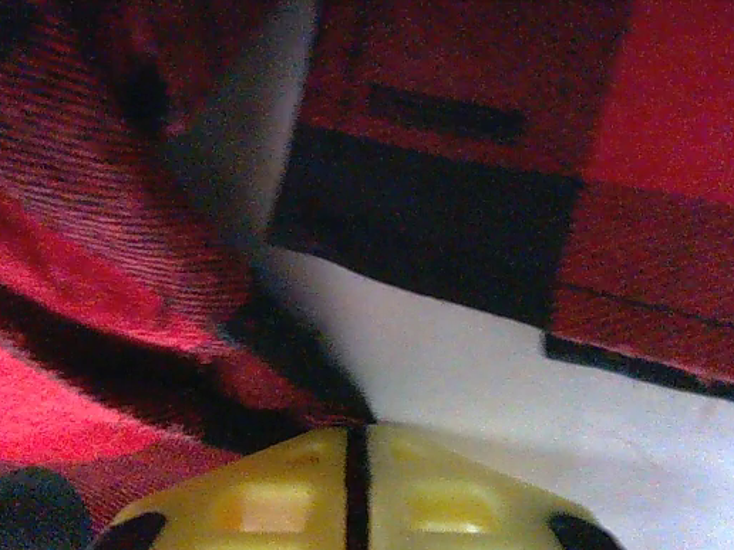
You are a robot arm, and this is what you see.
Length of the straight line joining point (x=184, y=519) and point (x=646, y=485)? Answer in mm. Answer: 64 millimetres
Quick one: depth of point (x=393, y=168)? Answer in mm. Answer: 75 millimetres
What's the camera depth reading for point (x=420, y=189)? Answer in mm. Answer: 75 millimetres
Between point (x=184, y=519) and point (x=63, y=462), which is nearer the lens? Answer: Point (x=184, y=519)
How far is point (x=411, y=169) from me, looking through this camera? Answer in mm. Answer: 74 millimetres
